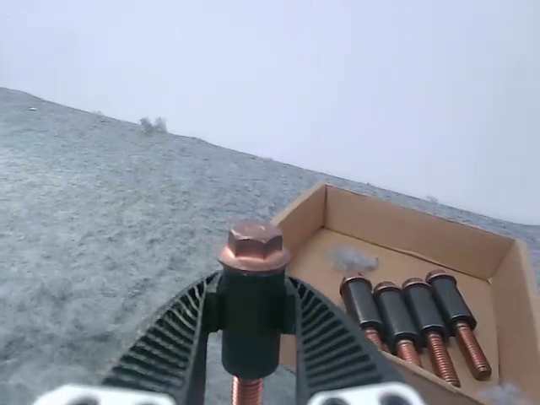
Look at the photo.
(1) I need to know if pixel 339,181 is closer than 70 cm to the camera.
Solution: yes
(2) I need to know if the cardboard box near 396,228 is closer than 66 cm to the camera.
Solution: yes
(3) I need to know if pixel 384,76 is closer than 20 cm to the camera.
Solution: no
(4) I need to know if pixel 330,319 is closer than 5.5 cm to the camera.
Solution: no
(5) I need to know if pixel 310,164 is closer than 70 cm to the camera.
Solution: yes
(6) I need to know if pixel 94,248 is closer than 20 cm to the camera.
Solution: no
